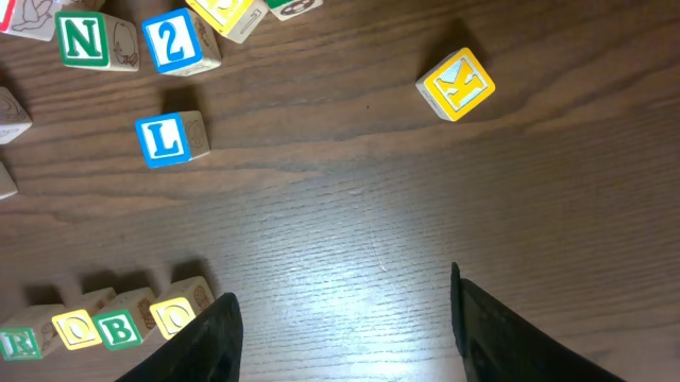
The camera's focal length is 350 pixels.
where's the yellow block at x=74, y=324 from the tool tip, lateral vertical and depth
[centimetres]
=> Left: 19.3 cm, down: 12.3 cm, forward: 11.4 cm
